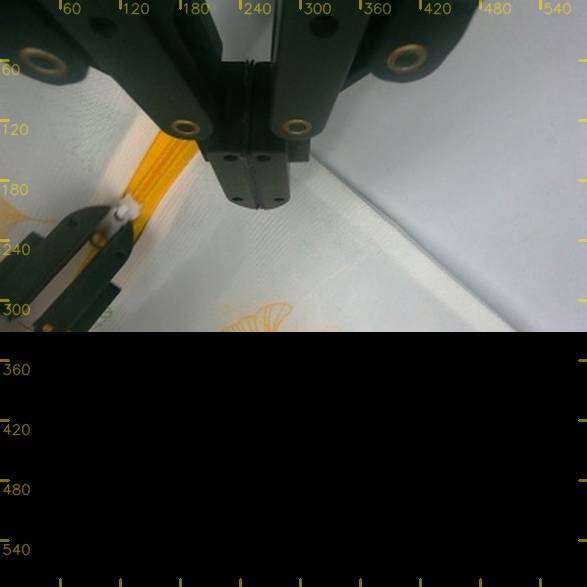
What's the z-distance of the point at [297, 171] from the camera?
113 mm
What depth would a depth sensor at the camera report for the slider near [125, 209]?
117 mm
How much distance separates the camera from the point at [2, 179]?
122 mm
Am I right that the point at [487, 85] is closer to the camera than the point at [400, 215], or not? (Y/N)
Y
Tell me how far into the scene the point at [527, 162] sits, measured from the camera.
109 mm
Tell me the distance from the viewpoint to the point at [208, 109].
68 mm
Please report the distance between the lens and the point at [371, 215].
120 mm
